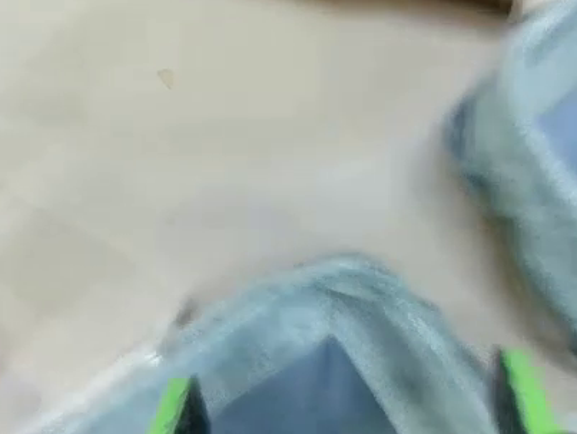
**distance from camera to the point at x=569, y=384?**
24.9 centimetres from the camera.

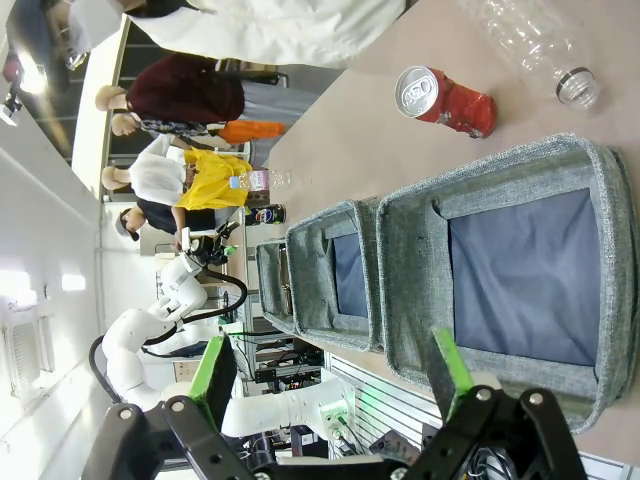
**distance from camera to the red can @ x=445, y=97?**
31.0 centimetres from the camera.

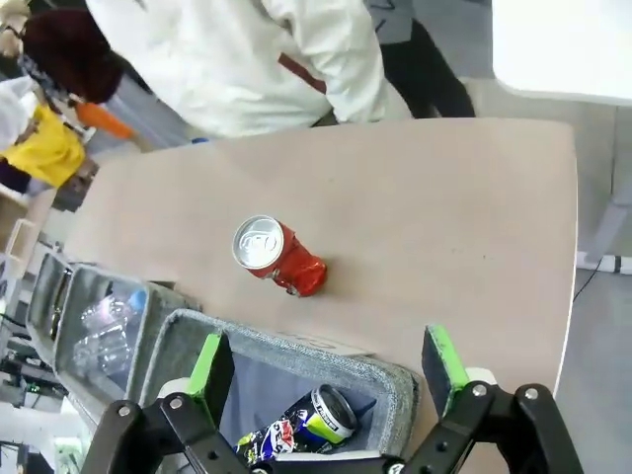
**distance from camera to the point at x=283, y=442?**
29.4 centimetres from the camera.

